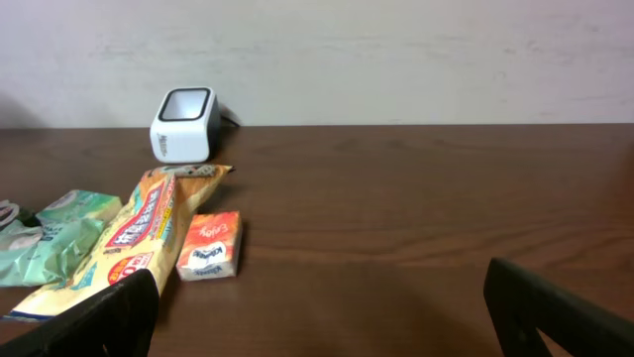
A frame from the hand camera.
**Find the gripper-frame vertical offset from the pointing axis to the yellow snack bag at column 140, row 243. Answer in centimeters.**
10.8cm down

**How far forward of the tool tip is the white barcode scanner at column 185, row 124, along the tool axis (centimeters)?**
39.8cm

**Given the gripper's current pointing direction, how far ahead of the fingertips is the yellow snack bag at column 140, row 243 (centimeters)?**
17.1cm

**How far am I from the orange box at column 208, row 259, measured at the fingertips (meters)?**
0.224m

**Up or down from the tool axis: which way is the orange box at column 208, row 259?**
down

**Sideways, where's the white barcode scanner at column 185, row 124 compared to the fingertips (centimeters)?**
19.6cm to the left

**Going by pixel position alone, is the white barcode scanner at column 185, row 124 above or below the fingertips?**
above

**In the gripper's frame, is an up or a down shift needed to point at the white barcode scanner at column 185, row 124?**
down

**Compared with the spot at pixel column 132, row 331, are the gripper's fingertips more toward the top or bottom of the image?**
top

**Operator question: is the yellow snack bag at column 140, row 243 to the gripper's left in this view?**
yep

